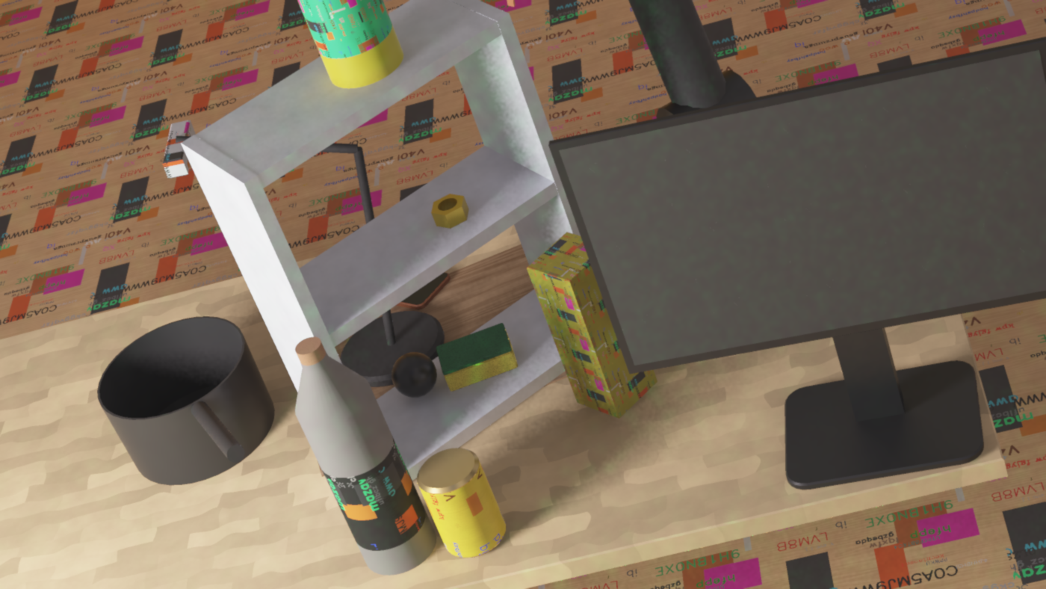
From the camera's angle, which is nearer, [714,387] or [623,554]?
[623,554]

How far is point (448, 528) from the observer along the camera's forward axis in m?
2.51

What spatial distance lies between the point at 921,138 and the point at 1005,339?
1329 millimetres

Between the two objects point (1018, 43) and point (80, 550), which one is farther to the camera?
point (80, 550)

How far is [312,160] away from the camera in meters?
4.62

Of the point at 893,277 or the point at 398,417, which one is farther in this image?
the point at 398,417

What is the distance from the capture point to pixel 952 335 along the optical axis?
8.494ft

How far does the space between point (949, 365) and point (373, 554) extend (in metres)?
0.69

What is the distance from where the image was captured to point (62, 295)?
449.0 centimetres

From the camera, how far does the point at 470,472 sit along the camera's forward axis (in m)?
2.48

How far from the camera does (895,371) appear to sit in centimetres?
247.9

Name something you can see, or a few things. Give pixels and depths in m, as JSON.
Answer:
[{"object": "monitor", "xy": [828, 241], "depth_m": 2.344}, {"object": "nut", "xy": [450, 211], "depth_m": 2.620}]

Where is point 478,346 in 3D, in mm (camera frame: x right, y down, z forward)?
(-55, 65, 2760)

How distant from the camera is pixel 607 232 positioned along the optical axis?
2360mm

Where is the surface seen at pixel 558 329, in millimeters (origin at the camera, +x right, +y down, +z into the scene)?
(42, 41, 2618)

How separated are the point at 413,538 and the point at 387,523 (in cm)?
4.4

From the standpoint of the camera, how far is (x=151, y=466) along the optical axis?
9.200 feet

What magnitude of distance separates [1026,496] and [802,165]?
1.12 metres
